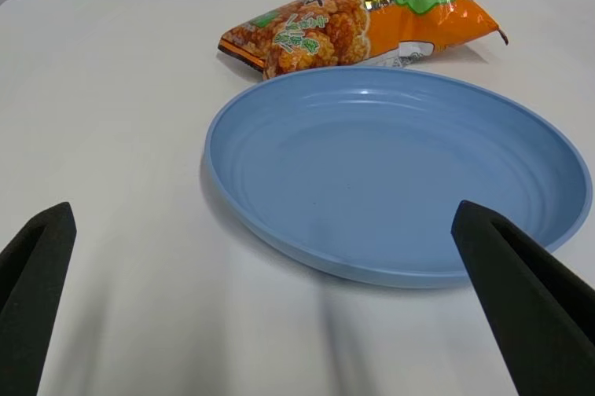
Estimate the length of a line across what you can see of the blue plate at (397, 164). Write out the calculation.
Actual size ≈ 18.8 cm
Edges: (203, 156), (592, 199)
Apparent size = √((592 - 203)² + (199 - 156)²) = 391 px
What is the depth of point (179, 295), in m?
0.226
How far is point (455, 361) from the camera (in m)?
0.197
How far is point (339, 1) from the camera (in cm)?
35.8
